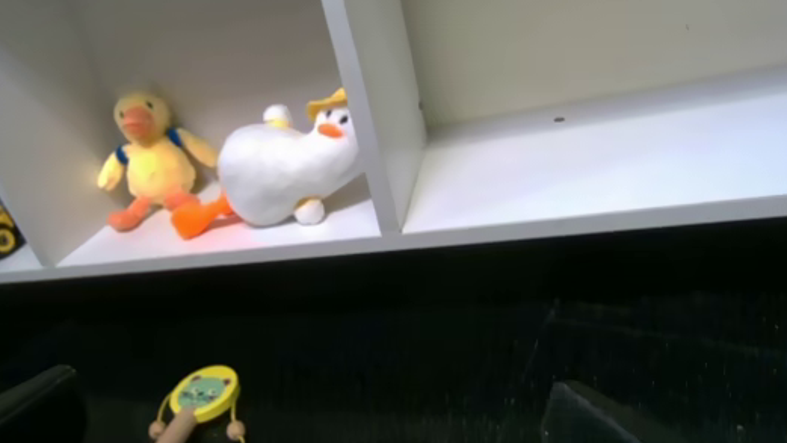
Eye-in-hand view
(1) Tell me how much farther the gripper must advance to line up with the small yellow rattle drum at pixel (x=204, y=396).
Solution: About 170 mm
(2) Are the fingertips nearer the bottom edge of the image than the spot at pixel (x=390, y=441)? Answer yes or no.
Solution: No
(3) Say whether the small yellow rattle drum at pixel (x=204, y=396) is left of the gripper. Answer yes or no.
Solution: Yes
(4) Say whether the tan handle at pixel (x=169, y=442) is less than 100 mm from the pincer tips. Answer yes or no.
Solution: No
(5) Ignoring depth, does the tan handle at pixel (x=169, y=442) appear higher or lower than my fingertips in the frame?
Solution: Lower
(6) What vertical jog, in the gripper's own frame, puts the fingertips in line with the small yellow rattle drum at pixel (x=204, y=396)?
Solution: Down: 190 mm
